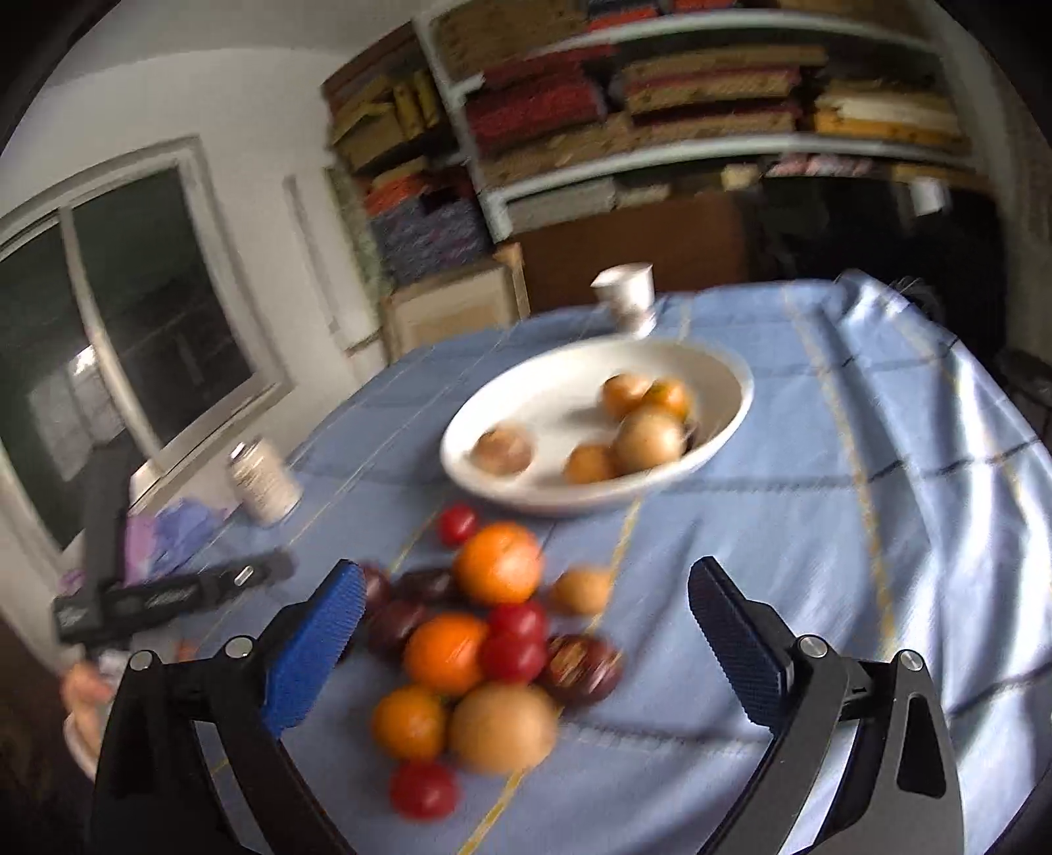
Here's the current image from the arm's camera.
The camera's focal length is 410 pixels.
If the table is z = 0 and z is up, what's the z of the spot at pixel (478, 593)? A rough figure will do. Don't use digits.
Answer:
Twenty-eight millimetres
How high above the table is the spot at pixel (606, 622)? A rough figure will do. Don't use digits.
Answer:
Zero millimetres
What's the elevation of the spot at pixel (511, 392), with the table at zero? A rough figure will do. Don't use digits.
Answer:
Twenty-two millimetres
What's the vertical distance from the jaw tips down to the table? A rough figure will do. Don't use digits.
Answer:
Ninety millimetres
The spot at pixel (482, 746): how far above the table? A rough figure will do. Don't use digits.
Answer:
Twenty-seven millimetres
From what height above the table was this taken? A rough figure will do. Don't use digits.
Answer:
One hundred eighty-seven millimetres
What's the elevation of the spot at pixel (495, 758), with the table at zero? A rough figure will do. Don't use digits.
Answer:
Twenty-three millimetres
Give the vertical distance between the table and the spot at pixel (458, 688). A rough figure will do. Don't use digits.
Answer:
Twenty-seven millimetres
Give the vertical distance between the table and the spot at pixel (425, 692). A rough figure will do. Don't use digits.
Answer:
Twenty-seven millimetres
